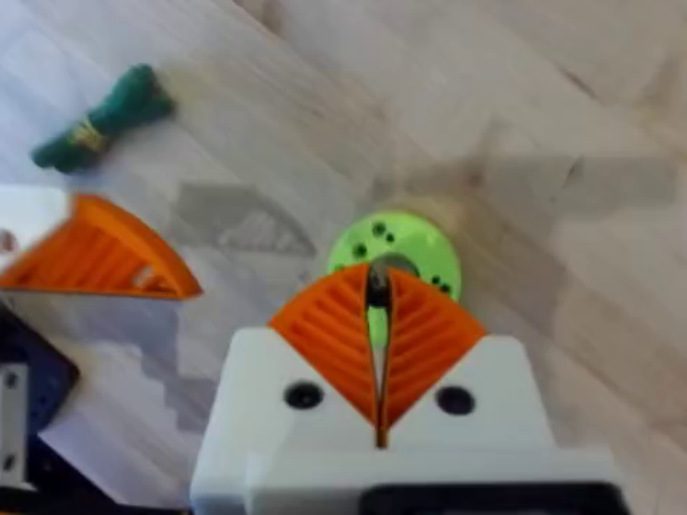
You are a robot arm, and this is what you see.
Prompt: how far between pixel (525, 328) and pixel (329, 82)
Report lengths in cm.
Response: I get 21.4 cm.

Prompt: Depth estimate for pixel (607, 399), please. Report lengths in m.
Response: It's 0.353 m away.

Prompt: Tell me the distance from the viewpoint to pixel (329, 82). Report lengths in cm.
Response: Roughly 35.1 cm from the viewpoint.

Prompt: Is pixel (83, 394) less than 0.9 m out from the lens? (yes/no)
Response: yes

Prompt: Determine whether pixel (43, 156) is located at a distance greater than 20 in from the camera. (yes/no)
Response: no

